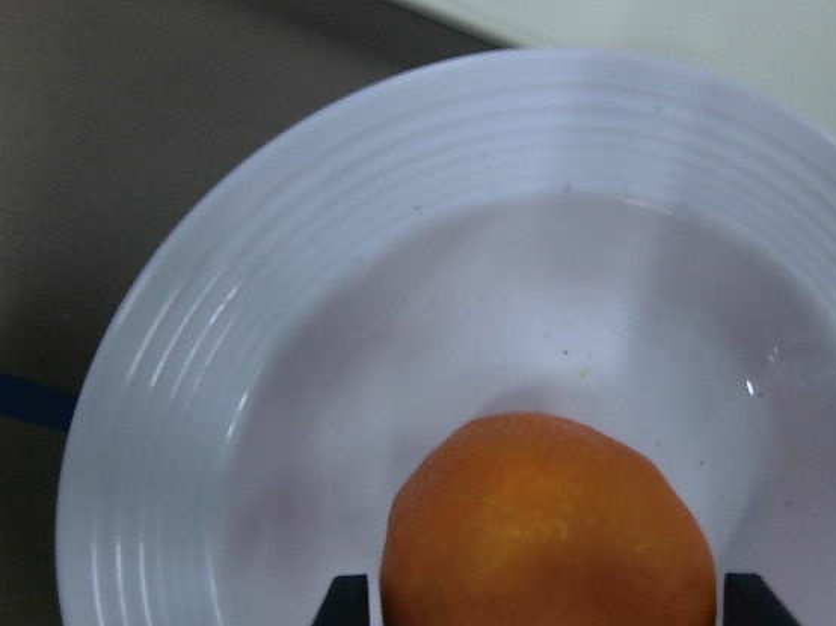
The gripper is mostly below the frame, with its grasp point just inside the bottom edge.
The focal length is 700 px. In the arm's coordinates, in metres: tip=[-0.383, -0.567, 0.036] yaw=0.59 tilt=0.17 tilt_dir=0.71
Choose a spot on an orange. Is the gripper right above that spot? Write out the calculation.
Orange: pixel (548, 579)
Going straight down, the gripper lands at: (541, 603)
Offset right in the image ≈ -0.007 m
Offset up in the image ≈ 0.020 m
Image right, in the arm's axes = (cos(yaw), sin(yaw)) = (cos(0.59), sin(0.59)) = (0.831, 0.556)
Image up, in the arm's axes = (-sin(yaw), cos(yaw)) = (-0.556, 0.831)
Move = offset right × image right + offset up × image up = -0.007 × (0.831, 0.556) + 0.020 × (-0.556, 0.831) = (-0.017, 0.013) m
Target = tip + move = (-0.383, -0.567) + (-0.017, 0.013) = (-0.400, -0.554) m
Length of the move = √((-0.017)² + 0.013²) = 0.021 m
Lined up (within 0.02 m)? 0.021 ≥ 0.02, so no
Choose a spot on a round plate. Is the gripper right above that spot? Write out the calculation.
Round plate: pixel (608, 240)
Going straight down, the gripper lands at: (541, 603)
Offset right in the image ≈ 0.021 m
Offset up in the image ≈ 0.083 m
Image right, in the arm's axes = (cos(yaw), sin(yaw)) = (cos(0.59), sin(0.59)) = (0.831, 0.556)
Image up, in the arm's axes = (-sin(yaw), cos(yaw)) = (-0.556, 0.831)
Move = offset right × image right + offset up × image up = 0.021 × (0.831, 0.556) + 0.083 × (-0.556, 0.831) = (-0.029, 0.081) m
Target = tip + move = (-0.383, -0.567) + (-0.029, 0.081) = (-0.412, -0.486) m
Length of the move = √((-0.029)² + 0.081²) = 0.086 m
Lined up (within 0.02 m)? 0.086 ≥ 0.02, so no
